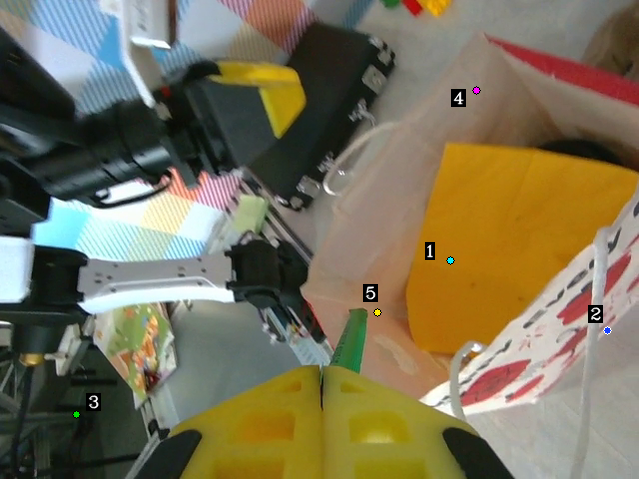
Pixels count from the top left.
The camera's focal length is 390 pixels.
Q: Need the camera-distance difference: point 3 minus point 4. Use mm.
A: 2564
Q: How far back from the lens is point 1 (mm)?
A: 323
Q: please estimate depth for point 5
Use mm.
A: 331
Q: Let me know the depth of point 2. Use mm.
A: 363
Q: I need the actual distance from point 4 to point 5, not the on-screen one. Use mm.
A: 185
